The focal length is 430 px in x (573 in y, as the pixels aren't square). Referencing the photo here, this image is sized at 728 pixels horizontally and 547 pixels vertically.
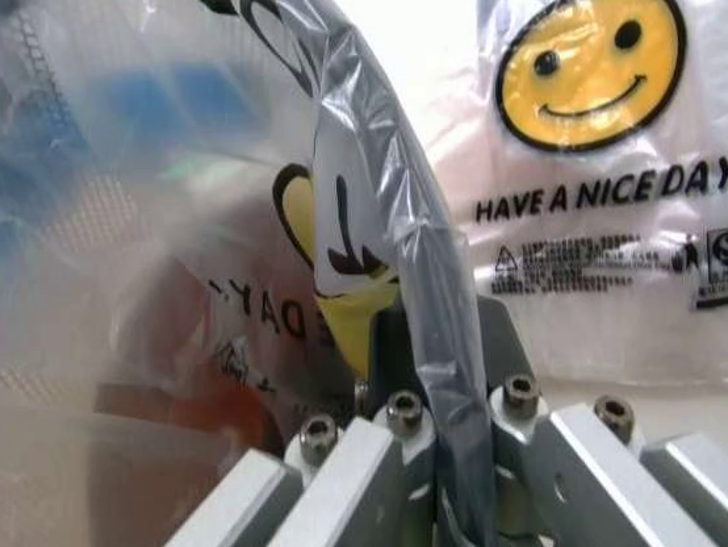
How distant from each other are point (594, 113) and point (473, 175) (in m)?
0.100

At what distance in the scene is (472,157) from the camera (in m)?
0.366

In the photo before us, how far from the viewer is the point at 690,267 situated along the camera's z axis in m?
0.279

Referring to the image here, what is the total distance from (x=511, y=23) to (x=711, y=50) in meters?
0.131

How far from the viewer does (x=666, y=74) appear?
0.271 meters

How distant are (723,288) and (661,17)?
140 millimetres

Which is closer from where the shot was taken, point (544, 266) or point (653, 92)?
point (653, 92)

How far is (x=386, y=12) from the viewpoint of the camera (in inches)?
16.25

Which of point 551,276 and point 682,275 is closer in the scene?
point 682,275

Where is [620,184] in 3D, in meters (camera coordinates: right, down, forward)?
(0.187, -0.048, 0.300)

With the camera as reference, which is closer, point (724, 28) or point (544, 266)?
point (724, 28)

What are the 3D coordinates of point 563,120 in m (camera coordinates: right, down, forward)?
(0.151, -0.087, 0.317)

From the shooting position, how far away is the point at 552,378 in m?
0.367

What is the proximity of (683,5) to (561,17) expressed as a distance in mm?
76

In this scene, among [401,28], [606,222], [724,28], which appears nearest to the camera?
[724,28]

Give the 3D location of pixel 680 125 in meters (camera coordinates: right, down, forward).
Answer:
(0.209, -0.073, 0.271)

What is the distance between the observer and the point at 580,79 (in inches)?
12.07

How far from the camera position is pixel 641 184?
29.2 centimetres

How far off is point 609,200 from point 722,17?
0.334ft

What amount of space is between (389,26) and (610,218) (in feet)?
0.781

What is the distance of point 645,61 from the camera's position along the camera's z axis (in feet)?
0.912

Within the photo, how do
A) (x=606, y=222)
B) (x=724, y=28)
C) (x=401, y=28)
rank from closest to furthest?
(x=724, y=28)
(x=606, y=222)
(x=401, y=28)

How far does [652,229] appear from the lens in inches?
11.50
